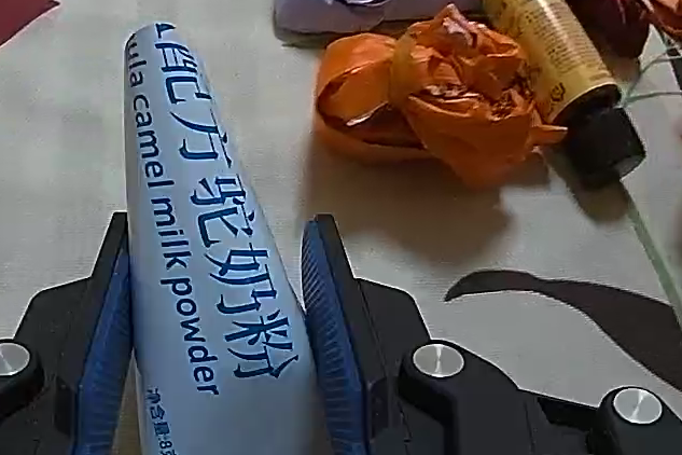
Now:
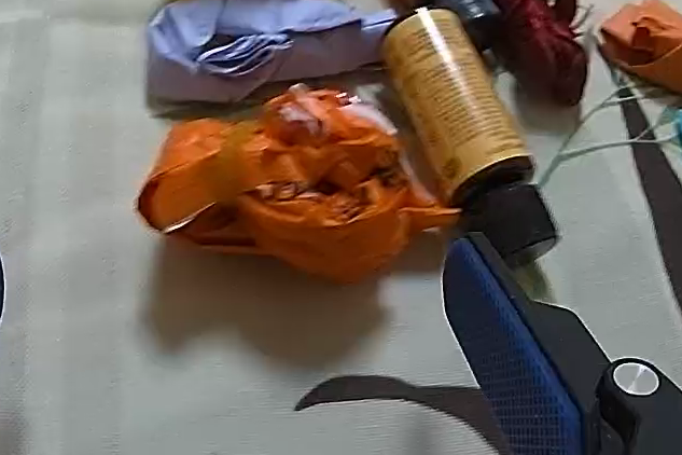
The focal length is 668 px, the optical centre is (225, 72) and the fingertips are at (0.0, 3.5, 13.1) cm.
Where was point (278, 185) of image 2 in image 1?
[444, 86]
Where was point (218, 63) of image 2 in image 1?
out of view
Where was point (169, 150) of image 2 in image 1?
[334, 59]
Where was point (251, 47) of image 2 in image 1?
out of view
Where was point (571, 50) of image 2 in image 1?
[638, 6]
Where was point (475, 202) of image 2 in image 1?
[575, 123]
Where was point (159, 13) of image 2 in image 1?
out of view
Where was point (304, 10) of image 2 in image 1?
out of view
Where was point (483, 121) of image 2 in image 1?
[579, 55]
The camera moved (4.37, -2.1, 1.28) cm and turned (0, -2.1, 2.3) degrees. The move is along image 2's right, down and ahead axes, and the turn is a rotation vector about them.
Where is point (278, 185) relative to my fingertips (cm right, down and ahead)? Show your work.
In image 1: (444, 86)
Lens distortion: small
Corrected for the turn = (444, 86) rotated by (0, 2.1, -2.3) degrees = (472, 77)
Shift in x = 472 - 278 = 194 px
Pixels from centre = 472 - 225 = 247 px
Depth = (focal length * move right - pixels from centre * move ahead) / shift = (668 * 4.37 - 247 * 1.28) / 194 = (2919.16 - 316.16) / 194 = 2603 / 194 = 13.4 cm
Right of the camera = (x - centre x) * depth / focal length = (278 - 225) * 13.4 / 668 = 1.1 cm
Down from the camera = (y - centre y) * depth / focal length = (185 - 72) * 13.4 / 668 = 2.3 cm
From the fingertips = (right, down, depth) - fingertips = (1.1, 2.3, 13.4) - (0.0, 3.5, 13.1) = (1.1, -1.2, 0.3) cm
Between the fingers? maybe
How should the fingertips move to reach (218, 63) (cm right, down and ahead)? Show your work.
In image 1: out of view, so can't triangulate
Depth by eye: about 17.2 cm
Right of the camera = (x - centre x) * depth / focal length = (218 - 225) * 17.2 / 668 = -0.2 cm
Down from the camera = (y - centre y) * depth / focal length = (63 - 72) * 17.2 / 668 = -0.2 cm
From the fingertips = (right, down, depth) - fingertips = (-0.2, -0.2, 17.2) - (0.0, 3.5, 13.1) = (-0.2, -3.7, 4.1) cm
Between the fingers? no
